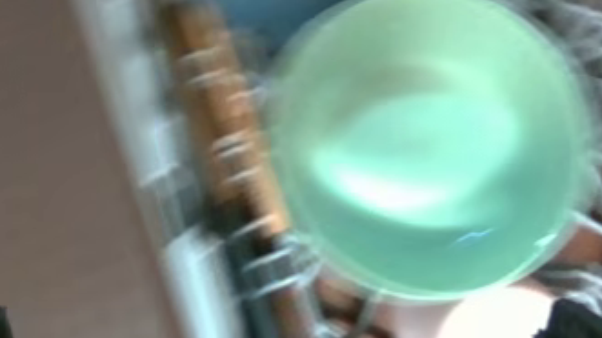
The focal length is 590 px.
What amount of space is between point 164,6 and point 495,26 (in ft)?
0.709

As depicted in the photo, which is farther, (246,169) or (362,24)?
(246,169)

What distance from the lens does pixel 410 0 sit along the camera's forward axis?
24.3cm

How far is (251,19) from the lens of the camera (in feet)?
1.021

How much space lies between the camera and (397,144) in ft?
0.869

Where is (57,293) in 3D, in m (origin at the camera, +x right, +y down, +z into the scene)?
(-0.152, 0.078, 0.363)

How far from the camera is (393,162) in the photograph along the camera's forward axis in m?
0.265

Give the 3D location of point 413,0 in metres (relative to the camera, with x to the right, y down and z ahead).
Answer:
(0.046, -0.069, 0.243)

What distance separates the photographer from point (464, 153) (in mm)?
262

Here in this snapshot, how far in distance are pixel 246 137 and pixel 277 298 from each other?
94 mm

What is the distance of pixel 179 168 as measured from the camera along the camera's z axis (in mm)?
279

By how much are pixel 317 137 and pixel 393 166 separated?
3.6 cm

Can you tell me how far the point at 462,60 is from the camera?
25.5 cm

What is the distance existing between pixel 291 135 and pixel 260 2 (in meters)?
0.085

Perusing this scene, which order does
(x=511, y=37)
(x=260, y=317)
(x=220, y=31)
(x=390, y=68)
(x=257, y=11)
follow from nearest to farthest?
(x=511, y=37) → (x=390, y=68) → (x=257, y=11) → (x=260, y=317) → (x=220, y=31)

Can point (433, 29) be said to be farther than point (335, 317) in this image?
No

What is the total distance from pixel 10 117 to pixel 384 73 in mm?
266

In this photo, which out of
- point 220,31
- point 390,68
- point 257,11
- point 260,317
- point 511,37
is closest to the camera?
point 511,37

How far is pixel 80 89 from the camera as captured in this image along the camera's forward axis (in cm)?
38.6

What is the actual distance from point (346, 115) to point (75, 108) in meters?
0.209

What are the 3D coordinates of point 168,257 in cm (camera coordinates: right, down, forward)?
(-8.2, 5.4, 36.1)

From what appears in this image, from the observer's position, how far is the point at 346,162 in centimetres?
26.5
